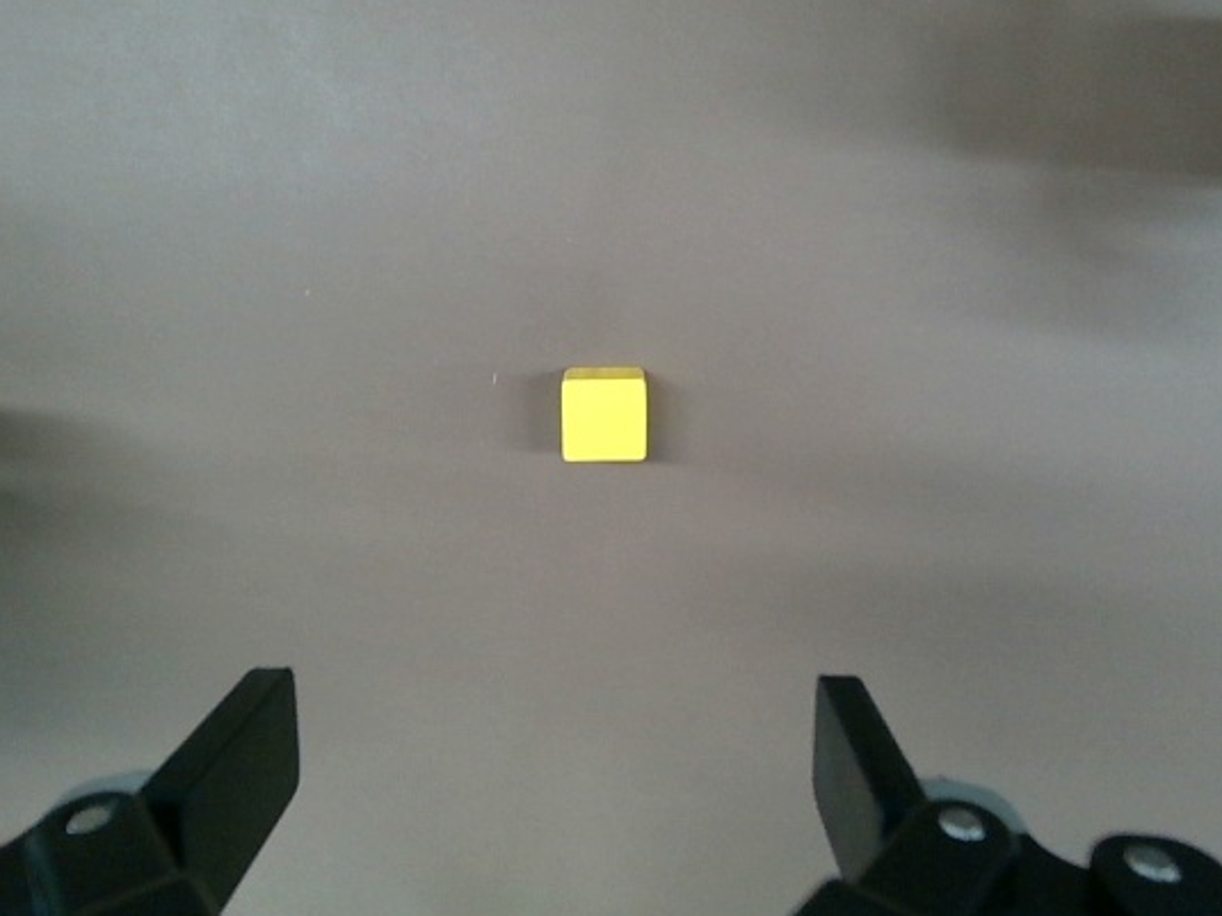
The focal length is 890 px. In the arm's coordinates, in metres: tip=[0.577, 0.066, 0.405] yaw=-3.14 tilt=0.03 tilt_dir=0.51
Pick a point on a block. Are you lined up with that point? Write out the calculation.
Block: pixel (604, 419)
Spot straight below the gripper: (613, 398)
Gap right in the image ≈ -0.005 m
Gap up in the image ≈ -0.013 m
Image right, in the arm's axes = (cos(yaw), sin(yaw)) = (cos(-3.14), sin(-3.14)) = (-1.000, -0.002)
Image up, in the arm's axes = (-sin(yaw), cos(yaw)) = (0.002, -1.000)
Move = gap right × image right + gap up × image up = -0.005 × (-1.000, -0.002) + (-0.013) × (0.002, -1.000) = (0.005, 0.013) m
New position = tip + move = (0.577, 0.066) + (0.005, 0.013) = (0.582, 0.079) m
Length of the move = √(0.005² + 0.013²) = 0.014 m
Lined up (within 0.02 m)? 0.014 < 0.02, so yes
